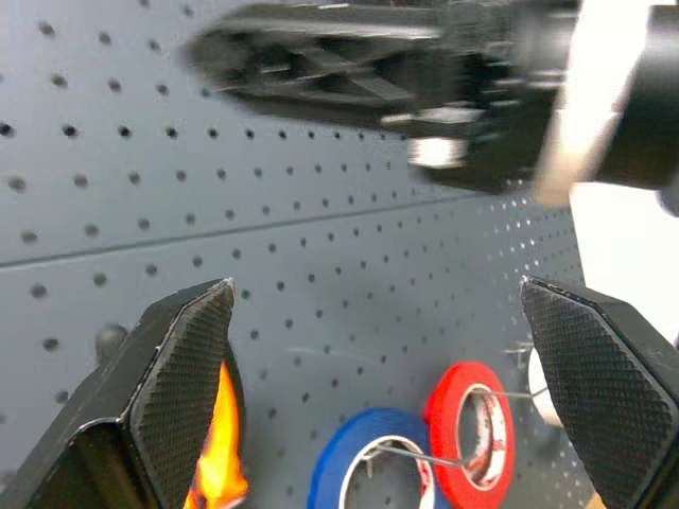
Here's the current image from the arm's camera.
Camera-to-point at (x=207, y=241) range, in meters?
It's 0.236 metres away.
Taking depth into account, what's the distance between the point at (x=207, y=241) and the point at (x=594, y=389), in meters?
Straight line: 0.204 metres.
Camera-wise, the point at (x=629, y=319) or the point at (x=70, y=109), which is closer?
The point at (x=629, y=319) is the nearer one.
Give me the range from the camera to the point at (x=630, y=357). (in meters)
It's about 0.065 metres away.
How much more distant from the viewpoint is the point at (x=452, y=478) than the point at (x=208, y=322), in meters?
It's 0.186 metres farther away.
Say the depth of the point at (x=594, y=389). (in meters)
0.075 metres, roughly.
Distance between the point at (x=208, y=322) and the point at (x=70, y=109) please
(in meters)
Estimated: 0.184 metres.
